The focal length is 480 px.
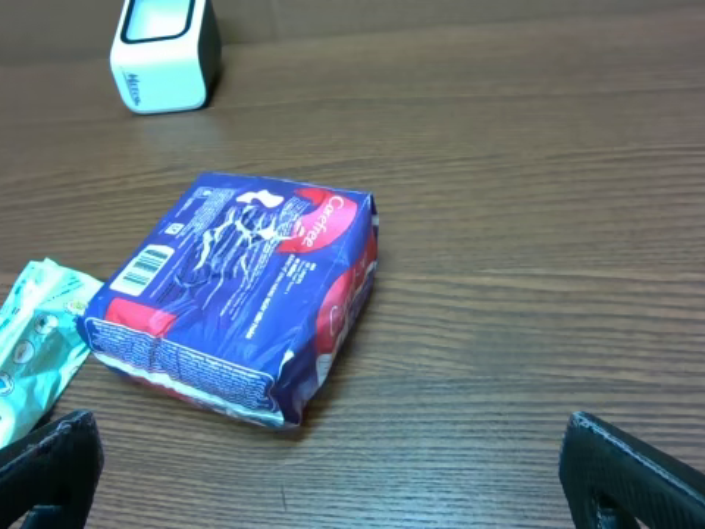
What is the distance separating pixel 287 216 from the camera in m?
0.253

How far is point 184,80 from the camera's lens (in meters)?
0.448

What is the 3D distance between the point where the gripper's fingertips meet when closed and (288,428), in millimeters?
135

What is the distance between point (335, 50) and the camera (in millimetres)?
533

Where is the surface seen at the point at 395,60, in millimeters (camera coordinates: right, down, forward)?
(45, -213, 499)

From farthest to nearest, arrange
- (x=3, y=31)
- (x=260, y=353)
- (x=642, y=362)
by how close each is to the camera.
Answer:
(x=3, y=31) > (x=642, y=362) > (x=260, y=353)

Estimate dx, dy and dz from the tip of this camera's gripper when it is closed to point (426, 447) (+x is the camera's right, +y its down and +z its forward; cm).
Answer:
(3.9, 5.0, 12.8)

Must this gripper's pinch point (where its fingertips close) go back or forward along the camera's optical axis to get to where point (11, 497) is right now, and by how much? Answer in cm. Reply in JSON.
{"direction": "back", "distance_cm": 2.7}

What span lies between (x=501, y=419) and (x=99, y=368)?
22.2 centimetres

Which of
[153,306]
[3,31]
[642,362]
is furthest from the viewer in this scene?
[3,31]

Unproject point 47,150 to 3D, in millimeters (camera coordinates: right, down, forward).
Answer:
(-299, -112, 448)

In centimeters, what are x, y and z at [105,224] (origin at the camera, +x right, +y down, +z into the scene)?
(-19.3, -3.1, 36.0)

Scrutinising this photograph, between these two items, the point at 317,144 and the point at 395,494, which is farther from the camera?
the point at 317,144

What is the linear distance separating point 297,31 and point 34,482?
0.587 meters

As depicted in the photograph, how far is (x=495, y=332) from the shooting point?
0.262 meters

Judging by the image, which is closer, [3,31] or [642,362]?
[642,362]

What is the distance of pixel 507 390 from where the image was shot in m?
0.239

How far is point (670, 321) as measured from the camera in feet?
0.844

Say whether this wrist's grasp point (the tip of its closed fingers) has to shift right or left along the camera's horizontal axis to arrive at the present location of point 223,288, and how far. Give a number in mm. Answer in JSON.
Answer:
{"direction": "left", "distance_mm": 56}

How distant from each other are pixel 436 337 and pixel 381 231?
9.1 centimetres

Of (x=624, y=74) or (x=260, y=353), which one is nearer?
(x=260, y=353)

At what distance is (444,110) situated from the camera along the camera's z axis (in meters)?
0.421

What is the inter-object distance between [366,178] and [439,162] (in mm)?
58

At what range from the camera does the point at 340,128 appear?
42.0 centimetres

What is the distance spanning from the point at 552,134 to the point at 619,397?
0.741 feet

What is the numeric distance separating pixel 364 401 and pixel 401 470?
3.8 centimetres

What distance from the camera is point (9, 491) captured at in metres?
0.067
